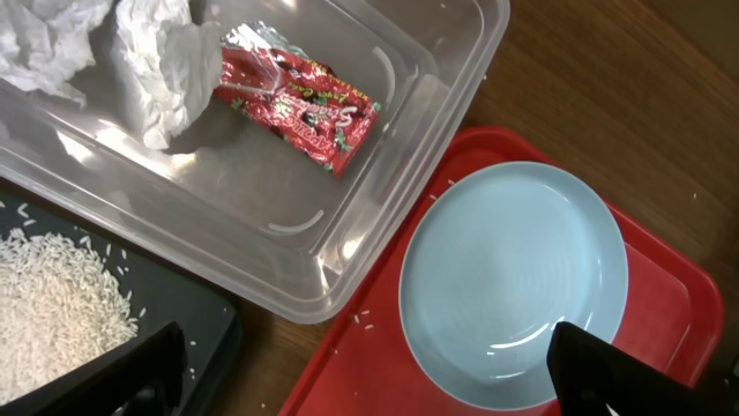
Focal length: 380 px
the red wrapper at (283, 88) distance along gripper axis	17.2 cm
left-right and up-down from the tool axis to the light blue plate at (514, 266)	right by 11.3 cm, down by 9.8 cm
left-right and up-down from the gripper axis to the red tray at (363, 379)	left by 0.5 cm, down by 16.3 cm
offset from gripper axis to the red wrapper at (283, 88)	left by 5.4 cm, up by 3.7 cm
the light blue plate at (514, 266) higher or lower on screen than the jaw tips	higher
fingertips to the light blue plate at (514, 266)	22.9 cm
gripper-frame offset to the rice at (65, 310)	left by 19.6 cm, down by 9.1 cm, forward by 11.4 cm
